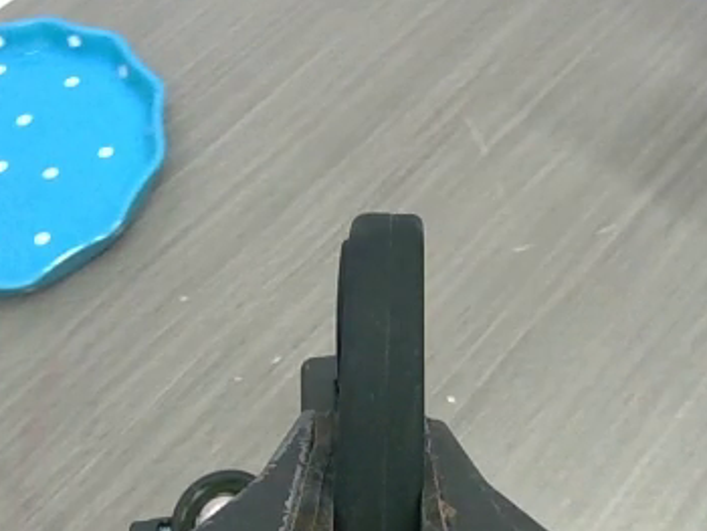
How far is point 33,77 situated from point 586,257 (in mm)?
351

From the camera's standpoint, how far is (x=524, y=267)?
16.57 inches

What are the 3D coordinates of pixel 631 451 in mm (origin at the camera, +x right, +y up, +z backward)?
(132, -88, -363)

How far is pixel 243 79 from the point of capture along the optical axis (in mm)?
508

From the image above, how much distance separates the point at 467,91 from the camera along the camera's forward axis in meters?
0.49

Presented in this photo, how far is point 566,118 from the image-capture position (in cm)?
47.1

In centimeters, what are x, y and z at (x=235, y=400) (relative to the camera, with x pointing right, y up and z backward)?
(-5.9, -6.8, -39.5)

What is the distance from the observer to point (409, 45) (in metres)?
0.51

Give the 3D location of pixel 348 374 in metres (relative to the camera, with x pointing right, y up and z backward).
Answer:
(-0.001, -0.015, -0.111)

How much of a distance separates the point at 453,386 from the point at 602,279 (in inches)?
3.95

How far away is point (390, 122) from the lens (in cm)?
48.0

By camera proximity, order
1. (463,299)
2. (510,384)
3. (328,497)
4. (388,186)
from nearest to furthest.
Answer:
(328,497) → (510,384) → (463,299) → (388,186)

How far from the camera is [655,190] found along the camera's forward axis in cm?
43.9

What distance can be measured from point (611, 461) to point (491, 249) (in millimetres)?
129

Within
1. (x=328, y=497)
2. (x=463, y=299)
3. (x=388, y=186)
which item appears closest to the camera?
(x=328, y=497)

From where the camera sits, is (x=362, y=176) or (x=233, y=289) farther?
(x=362, y=176)

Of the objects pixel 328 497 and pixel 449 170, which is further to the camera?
pixel 449 170

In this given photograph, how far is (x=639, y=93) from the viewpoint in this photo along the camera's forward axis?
1.565 ft

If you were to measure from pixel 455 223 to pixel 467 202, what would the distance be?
15 millimetres

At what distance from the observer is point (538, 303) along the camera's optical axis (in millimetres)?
408

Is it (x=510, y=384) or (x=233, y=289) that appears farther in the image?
(x=233, y=289)

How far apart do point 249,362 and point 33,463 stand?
11.5cm

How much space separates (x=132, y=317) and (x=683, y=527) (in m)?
0.29
